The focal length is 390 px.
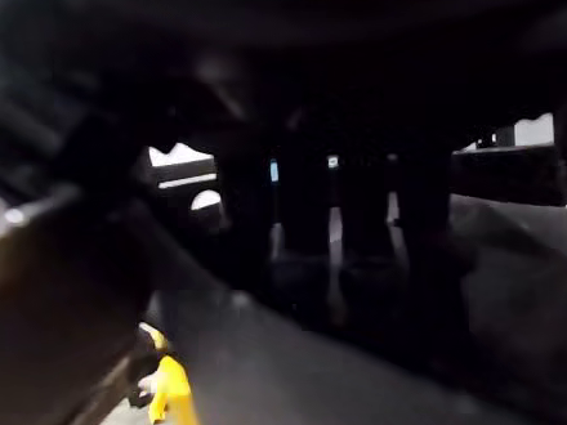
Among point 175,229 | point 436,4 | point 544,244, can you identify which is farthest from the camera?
point 544,244

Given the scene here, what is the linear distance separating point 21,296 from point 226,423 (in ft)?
0.130

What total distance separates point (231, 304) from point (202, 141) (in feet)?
0.082

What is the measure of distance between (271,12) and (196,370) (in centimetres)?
5.9

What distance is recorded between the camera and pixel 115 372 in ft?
0.218

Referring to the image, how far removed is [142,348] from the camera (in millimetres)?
76

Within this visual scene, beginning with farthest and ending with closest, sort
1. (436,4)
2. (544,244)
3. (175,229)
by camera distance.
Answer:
(544,244) > (175,229) > (436,4)

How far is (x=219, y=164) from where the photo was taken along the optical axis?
0.214ft

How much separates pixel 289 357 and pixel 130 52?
46 millimetres

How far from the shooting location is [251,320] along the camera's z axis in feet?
0.198

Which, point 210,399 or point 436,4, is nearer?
point 436,4

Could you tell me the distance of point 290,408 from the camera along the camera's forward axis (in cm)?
6.2

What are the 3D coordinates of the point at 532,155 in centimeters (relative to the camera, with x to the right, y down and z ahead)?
(6.4, -1.4, 9.7)

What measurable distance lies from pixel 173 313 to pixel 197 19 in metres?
0.047

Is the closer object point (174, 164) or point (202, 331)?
point (202, 331)

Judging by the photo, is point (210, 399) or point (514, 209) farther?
point (514, 209)

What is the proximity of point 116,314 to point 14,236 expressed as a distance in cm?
1.9

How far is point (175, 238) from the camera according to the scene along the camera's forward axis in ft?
0.206

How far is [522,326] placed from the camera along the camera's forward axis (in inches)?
2.42

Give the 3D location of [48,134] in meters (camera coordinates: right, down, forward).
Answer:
(-0.030, -0.010, 0.054)

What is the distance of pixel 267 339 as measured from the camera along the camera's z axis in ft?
0.197

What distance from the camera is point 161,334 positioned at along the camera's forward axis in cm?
7.6

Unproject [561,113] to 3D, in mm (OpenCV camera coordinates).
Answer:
(67, -24, 91)
